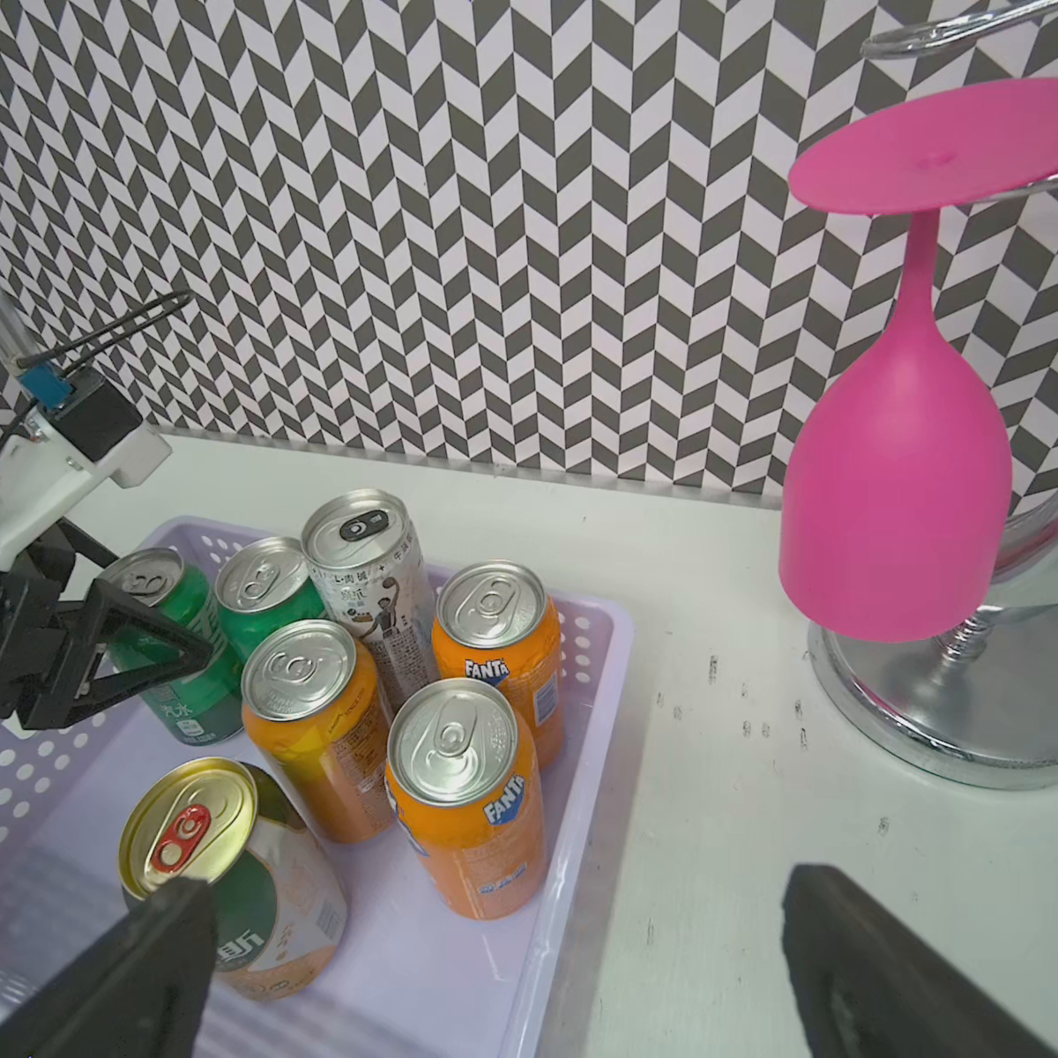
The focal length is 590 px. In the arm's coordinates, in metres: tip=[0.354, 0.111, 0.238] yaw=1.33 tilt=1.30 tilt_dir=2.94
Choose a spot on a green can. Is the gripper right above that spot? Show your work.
Green can: at (203, 706)
Where the gripper would land: below the picture
Error right in the picture ≈ -0.187 m
Error up in the picture ≈ 0.172 m
Picture right, in the arm's axes = (cos(yaw), sin(yaw)) = (cos(1.33), sin(1.33)) = (0.238, 0.971)
Picture up, in the arm's axes = (-sin(yaw), cos(yaw)) = (-0.971, 0.238)
Move = error right × picture right + error up × picture up = -0.187 × (0.238, 0.971) + 0.172 × (-0.971, 0.238) = (-0.212, -0.141) m
Target = tip + move = (0.354, 0.111) + (-0.212, -0.141) = (0.142, -0.030) m
Distance to move = √((-0.212)² + (-0.141)²) = 0.255 m
Lined up (within 0.02 m)? 0.255 ≥ 0.02, so no
